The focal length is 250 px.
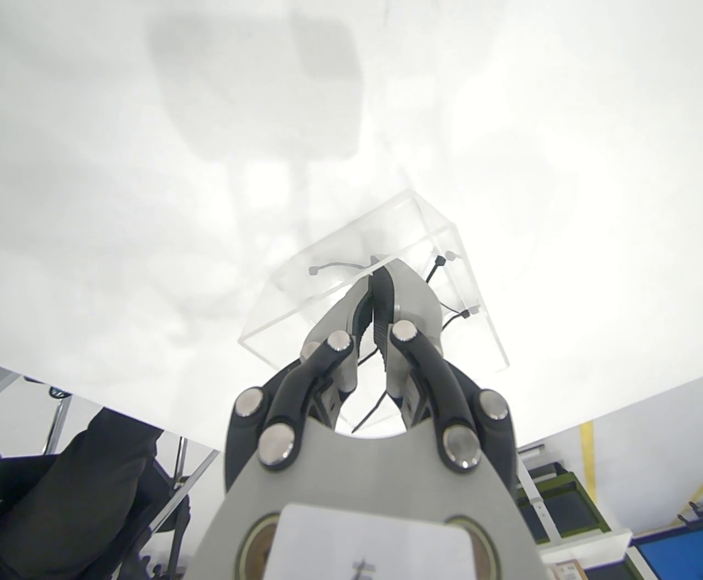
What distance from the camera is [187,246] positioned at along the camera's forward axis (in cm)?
11.7

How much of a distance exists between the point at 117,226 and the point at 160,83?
0.212 ft

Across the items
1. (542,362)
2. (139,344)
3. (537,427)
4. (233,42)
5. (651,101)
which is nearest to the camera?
(233,42)

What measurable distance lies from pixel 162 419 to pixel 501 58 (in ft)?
0.979

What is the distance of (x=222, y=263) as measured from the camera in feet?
0.407

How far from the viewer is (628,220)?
0.137 m

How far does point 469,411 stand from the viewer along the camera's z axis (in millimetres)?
65

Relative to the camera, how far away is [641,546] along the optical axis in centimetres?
310.2

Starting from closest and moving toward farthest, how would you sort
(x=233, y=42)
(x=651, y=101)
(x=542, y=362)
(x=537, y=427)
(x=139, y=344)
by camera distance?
(x=233, y=42) < (x=651, y=101) < (x=139, y=344) < (x=542, y=362) < (x=537, y=427)

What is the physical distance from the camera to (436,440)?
0.060 meters

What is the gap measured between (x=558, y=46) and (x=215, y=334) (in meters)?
0.213

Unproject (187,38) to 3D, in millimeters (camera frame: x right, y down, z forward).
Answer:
(-61, -76, 80)

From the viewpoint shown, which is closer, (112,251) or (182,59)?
(182,59)

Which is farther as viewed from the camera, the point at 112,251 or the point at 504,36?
the point at 112,251

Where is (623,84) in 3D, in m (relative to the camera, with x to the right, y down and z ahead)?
(0.104, -0.077, 0.101)

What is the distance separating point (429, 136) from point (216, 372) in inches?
7.52

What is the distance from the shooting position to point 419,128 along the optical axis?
0.101 m

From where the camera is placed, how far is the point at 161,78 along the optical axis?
0.277ft

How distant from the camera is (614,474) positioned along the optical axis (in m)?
2.368

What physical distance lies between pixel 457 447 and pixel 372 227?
9.3 cm

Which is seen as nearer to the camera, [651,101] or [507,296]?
[651,101]

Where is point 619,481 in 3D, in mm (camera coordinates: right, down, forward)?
(2522, 2151, 2490)

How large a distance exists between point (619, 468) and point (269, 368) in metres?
3.702
